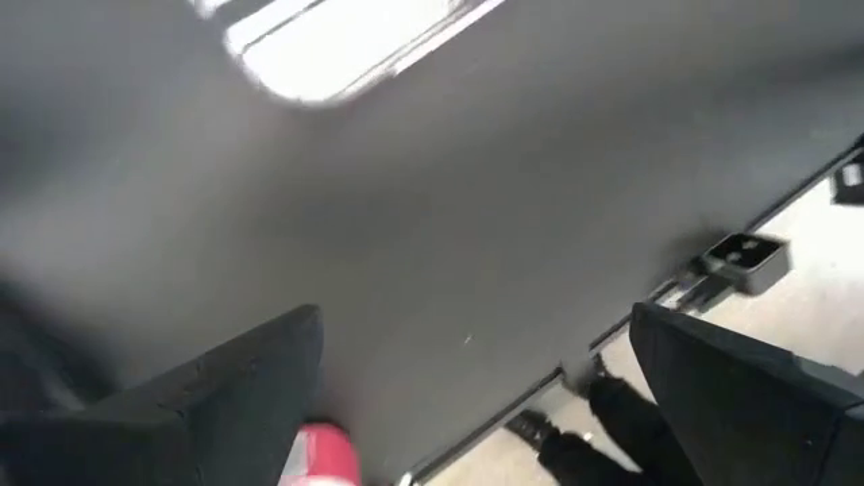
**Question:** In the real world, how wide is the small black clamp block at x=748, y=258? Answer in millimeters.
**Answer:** around 68 mm

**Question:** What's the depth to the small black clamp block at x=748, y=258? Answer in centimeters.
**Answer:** around 33.6 cm

